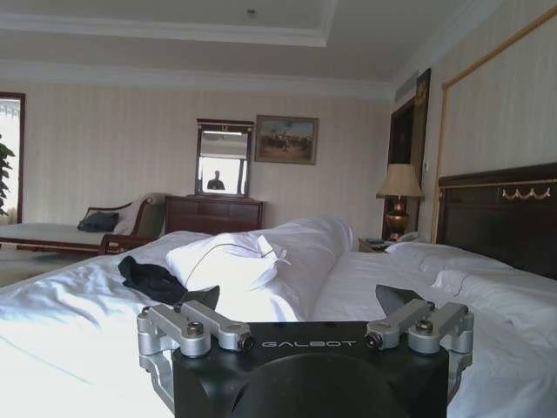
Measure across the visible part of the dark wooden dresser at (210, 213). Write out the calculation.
Physical size ≈ 114.0 cm
Edges: (166, 213), (262, 215)
Size in pixels = √((262 − 166)² + (215 − 213)²) = 96 px
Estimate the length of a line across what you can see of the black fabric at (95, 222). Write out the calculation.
Physical size ≈ 41.0 cm
Edges: (81, 222), (117, 222)
Size in pixels = 117 − 81 = 36 px
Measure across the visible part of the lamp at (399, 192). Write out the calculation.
Physical size ≈ 56.2 cm
Edges: (391, 165), (408, 223)
Size in pixels = √((408 − 391)² + (223 − 165)²) = 60 px
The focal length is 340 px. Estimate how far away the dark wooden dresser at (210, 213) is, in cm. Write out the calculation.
Depth = focal length × physical size ÷ size in pixels = 340 × 114.0 ÷ 96 = 403.8 cm
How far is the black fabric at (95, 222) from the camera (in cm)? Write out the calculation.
Depth = focal length × physical size ÷ size in pixels = 340 × 41.0 ÷ 36 = 387.2 cm
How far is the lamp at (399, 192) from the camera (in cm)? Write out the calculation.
Depth = focal length × physical size ÷ size in pixels = 340 × 56.2 ÷ 60 = 318.5 cm
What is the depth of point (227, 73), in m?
4.41
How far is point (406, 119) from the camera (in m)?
4.03
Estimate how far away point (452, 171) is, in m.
2.66
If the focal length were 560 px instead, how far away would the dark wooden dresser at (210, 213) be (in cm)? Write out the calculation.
Depth = focal length × physical size ÷ size in pixels = 560 × 114.0 ÷ 96 = 665.0 cm
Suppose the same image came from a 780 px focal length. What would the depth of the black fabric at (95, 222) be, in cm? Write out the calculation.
Depth = focal length × physical size ÷ size in pixels = 780 × 41.0 ÷ 36 = 888.3 cm
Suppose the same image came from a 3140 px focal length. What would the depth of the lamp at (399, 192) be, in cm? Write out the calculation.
Depth = focal length × physical size ÷ size in pixels = 3140 × 56.2 ÷ 60 = 2941.1 cm
